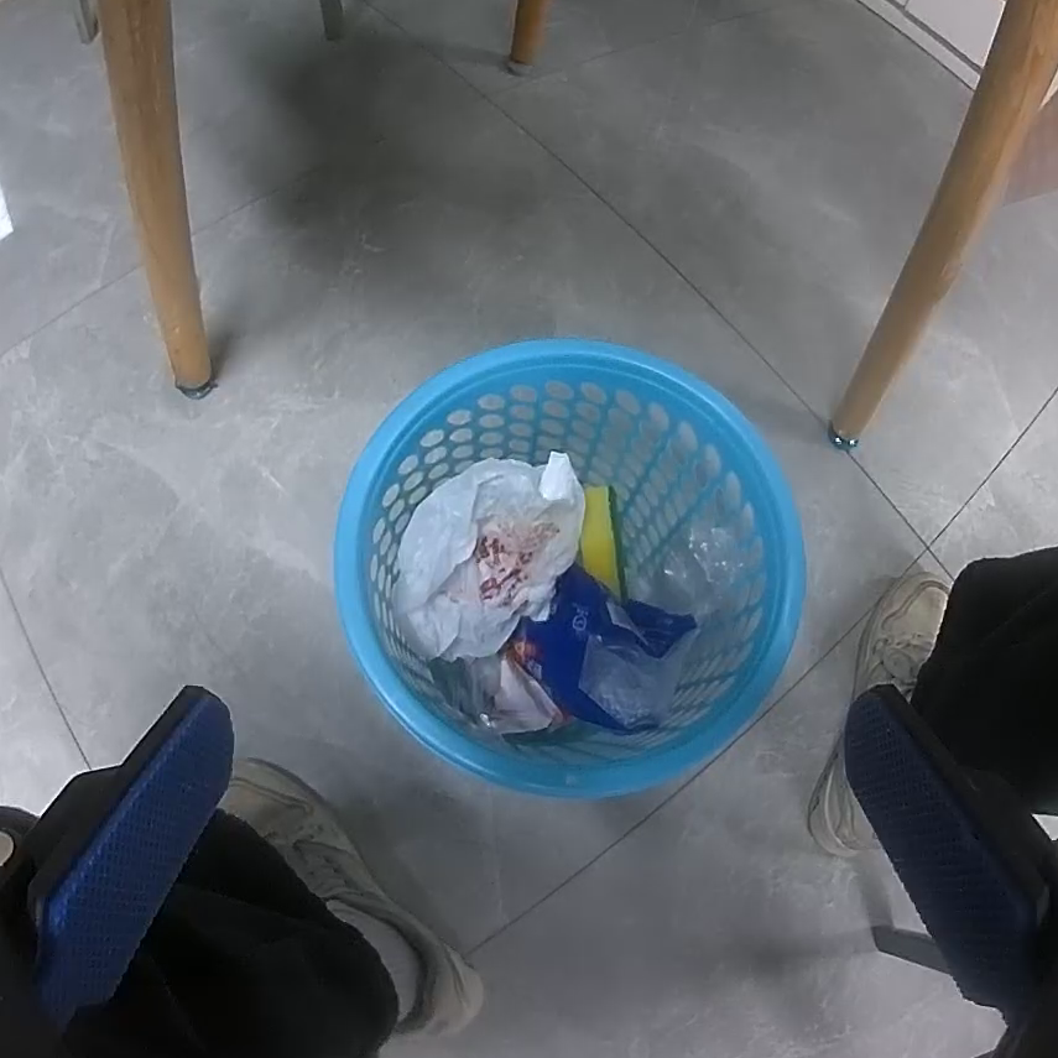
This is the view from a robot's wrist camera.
In this wrist-camera shot, is the blue perforated waste basket @ (722,462) to the right or the left of the crumpled white plastic bag @ (480,556)?
a. right
b. left
a.
in the photo, does the blue perforated waste basket @ (722,462) have to go down or up to get to the blue wrapper?
a. down
b. up
a.
The blue perforated waste basket @ (722,462) narrower than 8 inches?
a. No
b. Yes
a.
Work out the camera-relative left/right, up/down and forward/back move that takes the blue wrapper @ (598,636) to the spot where the crumpled white plastic bag @ (480,556) is.
a. 2.9 inches to the right / 1.7 inches down / 2.0 inches forward
b. 2.9 inches to the right / 1.7 inches up / 2.0 inches forward
c. 2.9 inches to the left / 1.7 inches up / 2.0 inches forward
d. 2.9 inches to the left / 1.7 inches down / 2.0 inches forward
c.
